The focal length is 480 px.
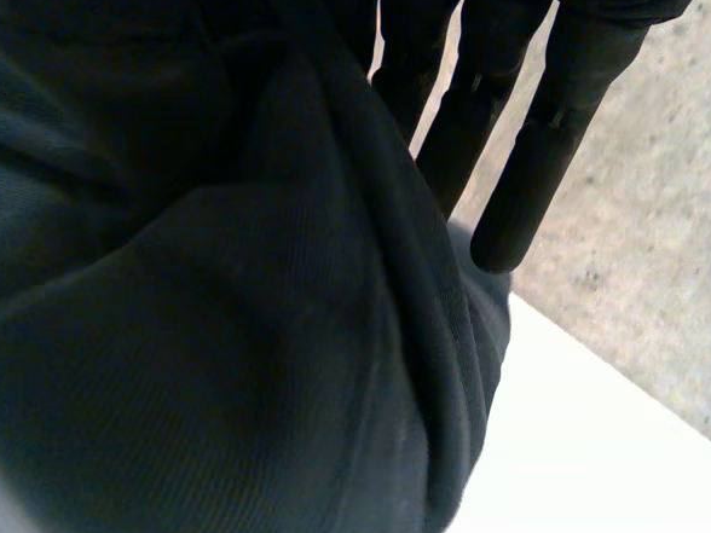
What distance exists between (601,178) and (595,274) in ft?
0.39

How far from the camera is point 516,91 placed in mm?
612

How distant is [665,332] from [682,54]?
0.32 metres

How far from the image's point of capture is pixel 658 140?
54.9cm

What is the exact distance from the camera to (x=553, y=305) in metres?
0.60

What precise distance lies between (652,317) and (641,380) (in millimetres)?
76

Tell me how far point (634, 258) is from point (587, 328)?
0.10 meters

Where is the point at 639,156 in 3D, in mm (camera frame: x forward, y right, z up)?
(558, 333, 130)

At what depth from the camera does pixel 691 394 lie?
1.790 feet

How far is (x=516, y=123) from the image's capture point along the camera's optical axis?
61.5 centimetres

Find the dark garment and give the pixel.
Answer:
(209, 340)

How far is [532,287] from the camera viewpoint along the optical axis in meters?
0.61

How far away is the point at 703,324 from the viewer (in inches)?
21.16

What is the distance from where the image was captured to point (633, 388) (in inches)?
21.36

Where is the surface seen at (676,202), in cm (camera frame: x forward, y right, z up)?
(54.4, 36.8, 7.4)
